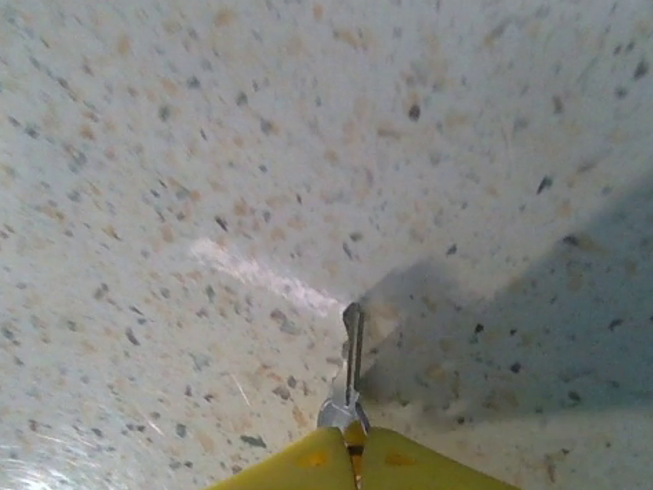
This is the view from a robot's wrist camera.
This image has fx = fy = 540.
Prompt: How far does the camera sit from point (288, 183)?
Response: 0.093 m

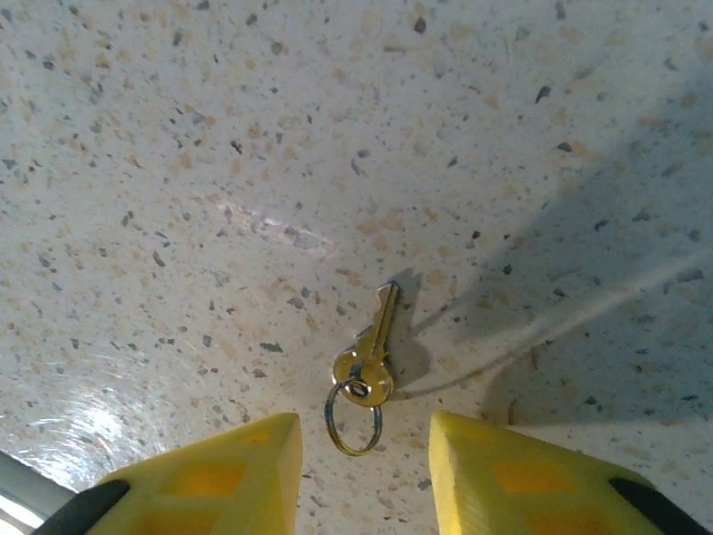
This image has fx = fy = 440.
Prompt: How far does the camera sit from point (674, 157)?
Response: 0.065 m

